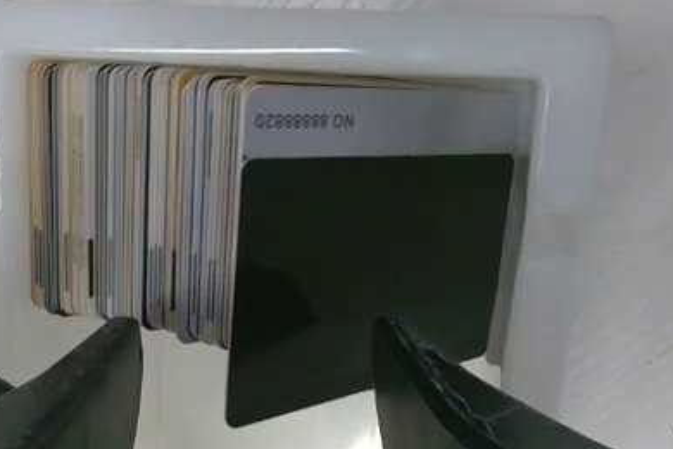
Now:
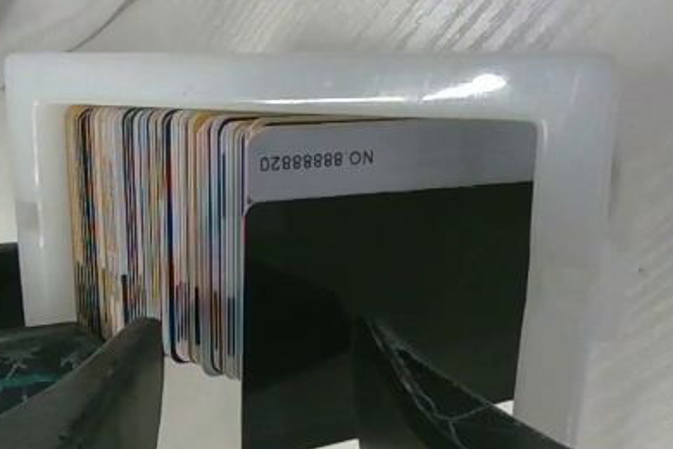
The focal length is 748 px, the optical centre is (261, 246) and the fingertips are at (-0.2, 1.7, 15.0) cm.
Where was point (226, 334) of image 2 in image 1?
[206, 299]
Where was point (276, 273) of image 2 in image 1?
[267, 234]
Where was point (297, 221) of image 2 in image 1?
[294, 181]
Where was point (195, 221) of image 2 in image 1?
[176, 182]
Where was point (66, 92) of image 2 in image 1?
[37, 41]
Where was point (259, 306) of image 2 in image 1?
[243, 264]
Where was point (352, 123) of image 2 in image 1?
[349, 86]
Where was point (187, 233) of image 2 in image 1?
[166, 194]
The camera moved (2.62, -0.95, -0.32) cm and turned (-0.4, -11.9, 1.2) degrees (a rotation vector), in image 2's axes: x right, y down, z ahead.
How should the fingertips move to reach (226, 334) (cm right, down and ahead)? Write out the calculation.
In image 1: (206, 299)
Lens distortion: small
Corrected for the turn = (206, 299) rotated by (0.4, 11.9, -1.2) degrees = (363, 294)
Disparity in x = 363 − 226 = 137 px
Pixels from centre = 363 − 261 = 102 px
Depth = (focal length × move right − pixels from centre × move ahead) ÷ disparity = (748 × 2.62 − 102 × (-0.32)) ÷ 137 = (1959.76 − (-32.64)) ÷ 137 = 1992.4 ÷ 137 = 14.5 cm
Right of the camera = (x − centre x) × depth ÷ focal length = (226 − 261) × 14.5 ÷ 748 = -0.7 cm
Down from the camera = (y − centre y) × depth ÷ focal length = (334 − 246) × 14.5 ÷ 748 = 1.7 cm
From the fingertips = (right, down, depth) − fingertips = (-0.7, 1.7, 14.5) − (-0.2, 1.7, 15.0) = (-0.5, 0.0, -0.5) cm
Would the fingertips close on that exact spot? yes
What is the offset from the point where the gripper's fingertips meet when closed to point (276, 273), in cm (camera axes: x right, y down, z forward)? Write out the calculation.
In image 1: (267, 234)
Lens distortion: small
Corrected for the turn = (267, 234) rotated by (0.4, 11.9, -1.2) degrees = (425, 227)
Disparity in x = 425 − 276 = 149 px
Pixels from centre = 425 − 261 = 164 px
Depth = (focal length × move right − pixels from centre × move ahead) ÷ disparity = (748 × 2.62 − 164 × (-0.32)) ÷ 149 = (1959.76 − (-52.48)) ÷ 149 = 2012.24 ÷ 149 = 13.5 cm
Right of the camera = (x − centre x) × depth ÷ focal length = (276 − 261) × 13.5 ÷ 748 = 0.3 cm
Down from the camera = (y − centre y) × depth ÷ focal length = (273 − 246) × 13.5 ÷ 748 = 0.5 cm
From the fingertips = (right, down, depth) − fingertips = (0.3, 0.5, 13.5) − (-0.2, 1.7, 15.0) = (0.5, -1.2, -1.5) cm
Would the fingertips close on that exact spot? no
